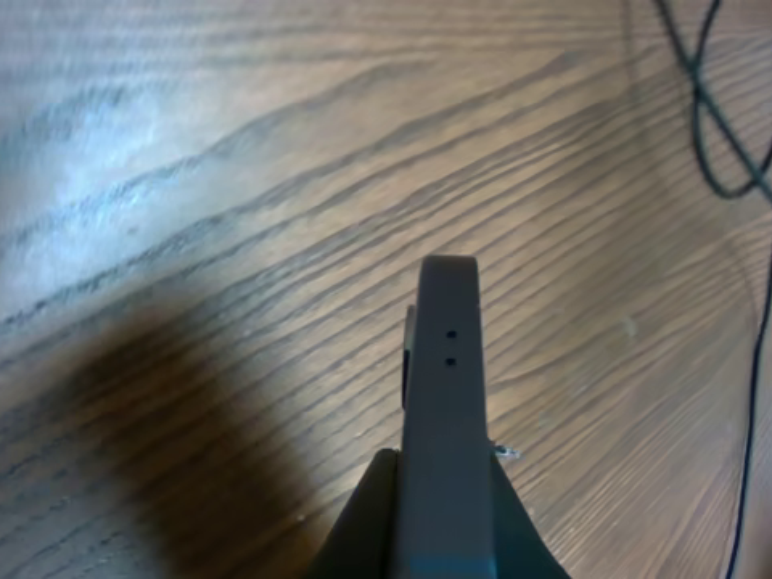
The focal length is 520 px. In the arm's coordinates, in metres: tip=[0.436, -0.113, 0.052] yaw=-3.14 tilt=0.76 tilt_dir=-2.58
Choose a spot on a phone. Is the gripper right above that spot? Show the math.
Phone: at (446, 404)
Spot straight below the gripper: (263, 396)
Offset right in the image ≈ -0.002 m
Offset up in the image ≈ 0.016 m
Image right, in the arm's axes = (cos(yaw), sin(yaw)) = (cos(-3.14), sin(-3.14)) = (-1.000, -0.002)
Image up, in the arm's axes = (-sin(yaw), cos(yaw)) = (0.002, -1.000)
Move = offset right * image right + offset up * image up = -0.002 * (-1.000, -0.002) + 0.016 * (0.002, -1.000) = (0.002, -0.016) m
Target = tip + move = (0.436, -0.113) + (0.002, -0.016) = (0.438, -0.129) m
Distance to move = sqrt(0.002^2 + (-0.016)^2) = 0.016 m
Lined up (within 0.02 m)? 0.016 < 0.02, so yes
